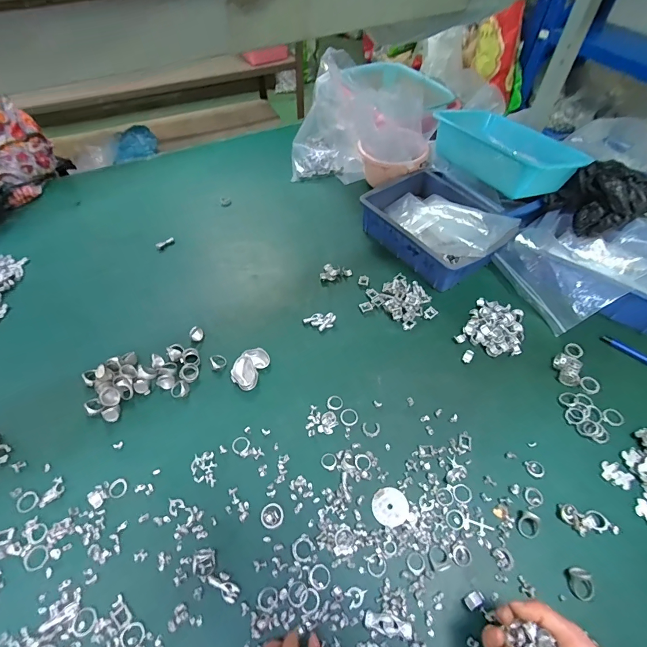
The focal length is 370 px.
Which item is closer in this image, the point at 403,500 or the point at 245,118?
the point at 403,500

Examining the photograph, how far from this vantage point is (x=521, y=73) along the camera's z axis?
6.934 ft

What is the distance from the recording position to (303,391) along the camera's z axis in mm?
538

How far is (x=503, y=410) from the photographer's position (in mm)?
522

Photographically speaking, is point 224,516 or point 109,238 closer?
point 224,516

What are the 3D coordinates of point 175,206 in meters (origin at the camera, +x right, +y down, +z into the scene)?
(-0.313, -0.247, 0.787)

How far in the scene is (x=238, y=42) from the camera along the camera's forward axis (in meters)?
0.20

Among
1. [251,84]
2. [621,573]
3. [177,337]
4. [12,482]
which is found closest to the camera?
[621,573]

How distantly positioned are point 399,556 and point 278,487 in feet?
0.52

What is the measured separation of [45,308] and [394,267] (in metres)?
0.60

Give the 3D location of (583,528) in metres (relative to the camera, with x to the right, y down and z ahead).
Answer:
(0.301, 0.237, 0.429)

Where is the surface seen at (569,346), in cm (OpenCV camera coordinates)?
(38.9, 3.7, 58.8)

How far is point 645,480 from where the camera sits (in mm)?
459

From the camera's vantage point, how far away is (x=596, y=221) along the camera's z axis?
0.64m

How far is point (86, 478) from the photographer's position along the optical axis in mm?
463

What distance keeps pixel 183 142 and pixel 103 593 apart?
2.10m

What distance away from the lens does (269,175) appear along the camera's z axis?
2.797 feet

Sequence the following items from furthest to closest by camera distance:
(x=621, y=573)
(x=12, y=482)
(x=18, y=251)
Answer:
(x=18, y=251) > (x=12, y=482) > (x=621, y=573)

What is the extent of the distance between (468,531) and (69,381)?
572 mm

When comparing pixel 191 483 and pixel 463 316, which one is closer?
pixel 191 483

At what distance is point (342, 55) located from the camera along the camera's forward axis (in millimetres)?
770

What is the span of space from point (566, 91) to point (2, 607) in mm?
2875

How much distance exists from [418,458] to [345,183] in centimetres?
62.7
